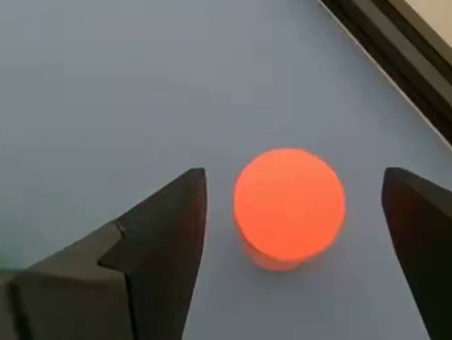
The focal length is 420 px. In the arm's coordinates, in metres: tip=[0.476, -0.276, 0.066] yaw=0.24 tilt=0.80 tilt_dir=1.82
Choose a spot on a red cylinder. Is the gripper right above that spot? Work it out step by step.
Red cylinder: pixel (288, 205)
Going straight down, the gripper lands at: (294, 183)
Gap right in the image: about -0.003 m
Gap up in the image: about -0.008 m
Image right, in the arm's axes = (cos(yaw), sin(yaw)) = (cos(0.24), sin(0.24)) = (0.971, 0.238)
Image up, in the arm's axes = (-sin(yaw), cos(yaw)) = (-0.238, 0.971)
Move = gap right * image right + gap up * image up = -0.003 * (0.971, 0.238) + (-0.008) * (-0.238, 0.971) = (-0.001, -0.008) m
Goal = tip + move = (0.476, -0.276) + (-0.001, -0.008) = (0.475, -0.284) m
Length of the move = sqrt((-0.001)^2 + (-0.008)^2) = 0.008 m
Lined up (within 0.02 m)? 0.008 < 0.02, so yes
